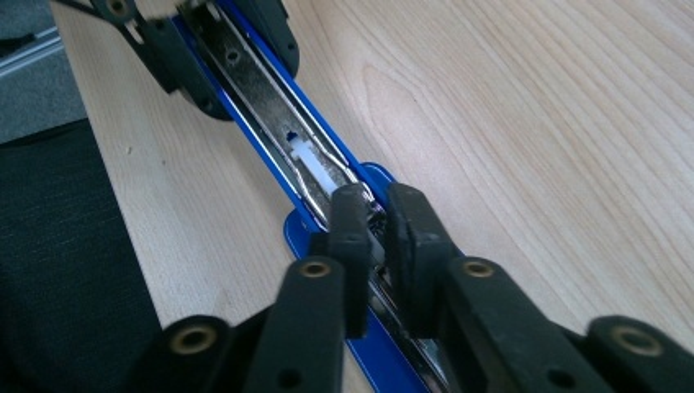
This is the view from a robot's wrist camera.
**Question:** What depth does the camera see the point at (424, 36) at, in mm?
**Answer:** 169

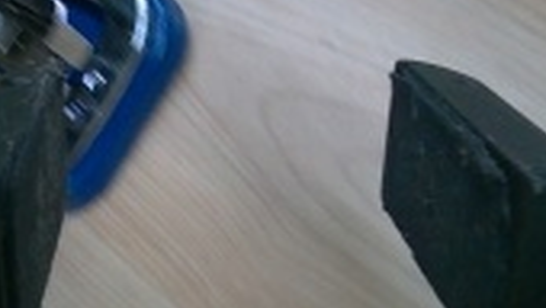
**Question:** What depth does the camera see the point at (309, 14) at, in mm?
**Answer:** 160

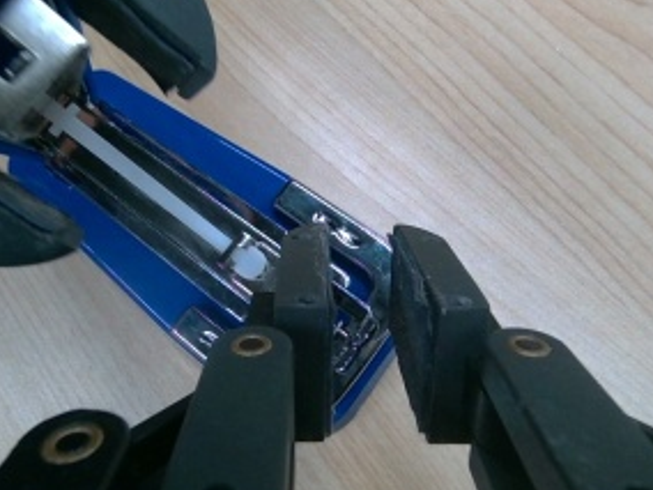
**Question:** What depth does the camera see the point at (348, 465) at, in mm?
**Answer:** 132

